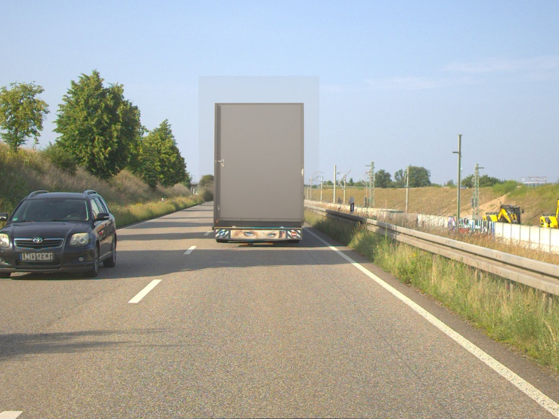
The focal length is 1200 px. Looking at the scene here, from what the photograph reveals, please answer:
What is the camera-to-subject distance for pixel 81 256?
21069 millimetres

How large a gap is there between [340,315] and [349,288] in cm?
403

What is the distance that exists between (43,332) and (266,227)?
24149 millimetres

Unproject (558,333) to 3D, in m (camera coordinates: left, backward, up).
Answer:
(-2.50, -10.77, -1.11)

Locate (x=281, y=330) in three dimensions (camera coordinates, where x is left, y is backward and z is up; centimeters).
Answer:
(-2, -1313, -132)

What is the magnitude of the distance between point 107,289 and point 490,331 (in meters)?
7.23

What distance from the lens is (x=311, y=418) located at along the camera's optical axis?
8173 mm

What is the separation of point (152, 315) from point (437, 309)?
3667 millimetres

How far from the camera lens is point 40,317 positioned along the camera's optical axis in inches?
570

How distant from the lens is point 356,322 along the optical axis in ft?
45.8

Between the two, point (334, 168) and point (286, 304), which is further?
point (334, 168)

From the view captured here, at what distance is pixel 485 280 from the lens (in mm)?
16445

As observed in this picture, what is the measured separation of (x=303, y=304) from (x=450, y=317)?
2286 millimetres

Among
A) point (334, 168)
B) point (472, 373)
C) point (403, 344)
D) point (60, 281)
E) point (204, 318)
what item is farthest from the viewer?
point (334, 168)

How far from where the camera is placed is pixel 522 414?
27.1ft

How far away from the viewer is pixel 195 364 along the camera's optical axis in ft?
34.8

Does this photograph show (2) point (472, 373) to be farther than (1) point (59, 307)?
No

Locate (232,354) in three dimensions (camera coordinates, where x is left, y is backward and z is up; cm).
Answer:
(44, -1116, -135)

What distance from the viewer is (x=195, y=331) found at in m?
13.0

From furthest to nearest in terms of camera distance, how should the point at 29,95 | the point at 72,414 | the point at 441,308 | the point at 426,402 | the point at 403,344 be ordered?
the point at 29,95 → the point at 441,308 → the point at 403,344 → the point at 426,402 → the point at 72,414

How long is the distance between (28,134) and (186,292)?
47.3 meters

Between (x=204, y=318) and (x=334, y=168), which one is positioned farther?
(x=334, y=168)

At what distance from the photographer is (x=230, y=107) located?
3039cm
